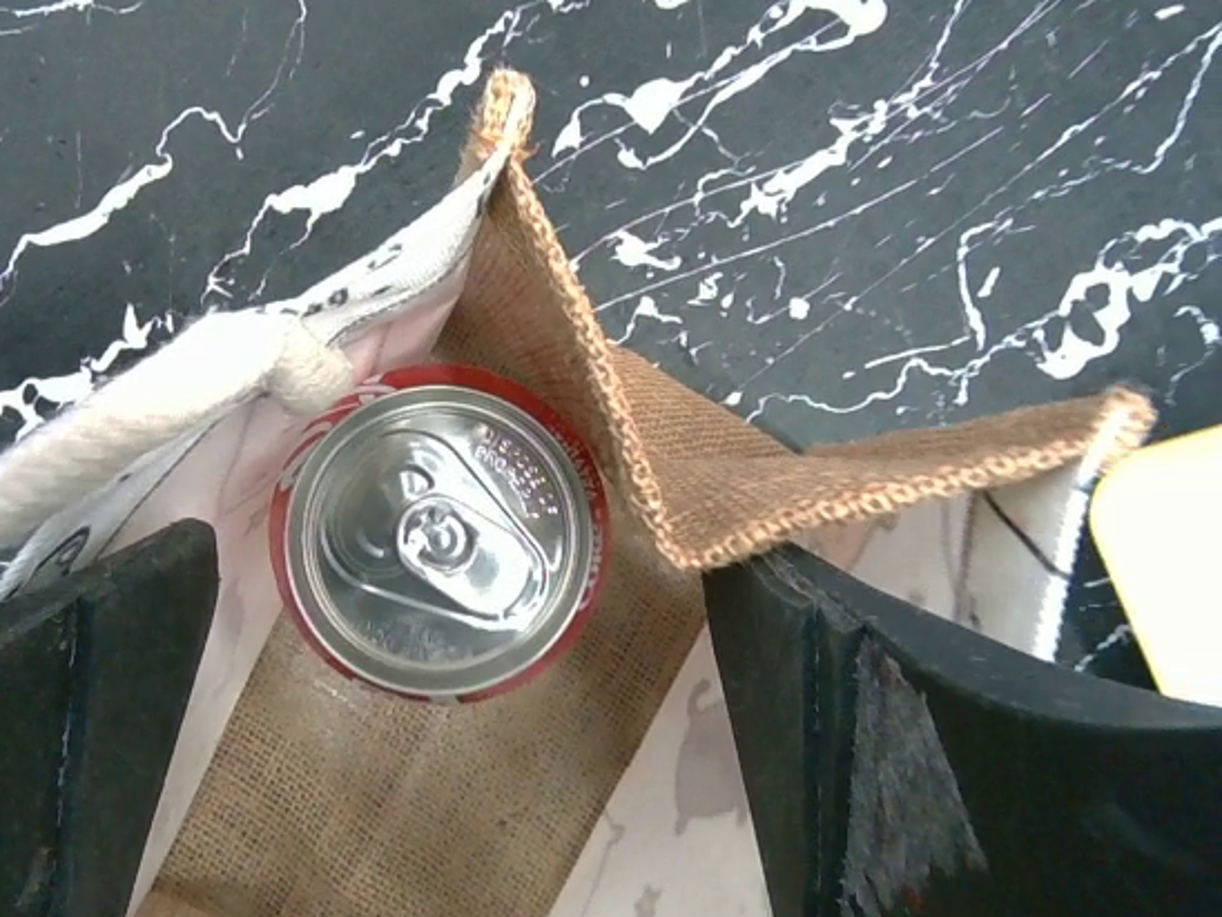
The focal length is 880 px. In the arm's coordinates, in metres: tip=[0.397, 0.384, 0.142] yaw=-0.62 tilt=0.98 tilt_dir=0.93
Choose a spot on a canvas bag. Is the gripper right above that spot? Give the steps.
Canvas bag: pixel (362, 828)
Going straight down, the gripper lands at: (462, 535)
Offset right in the picture ≈ -0.030 m
Offset up in the picture ≈ -0.089 m
Picture right, in the arm's axes = (cos(yaw), sin(yaw)) = (cos(-0.62), sin(-0.62)) = (0.814, -0.581)
Picture up, in the arm's axes = (-sin(yaw), cos(yaw)) = (0.581, 0.814)
Move = offset right × picture right + offset up × picture up = -0.030 × (0.814, -0.581) + (-0.089) × (0.581, 0.814) = (-0.076, -0.055) m
Goal = tip + move = (0.397, 0.384) + (-0.076, -0.055) = (0.321, 0.329) m
Length of the move = √((-0.076)² + (-0.055)²) = 0.094 m
Lined up (within 0.02 m)? 0.094 ≥ 0.02, so no
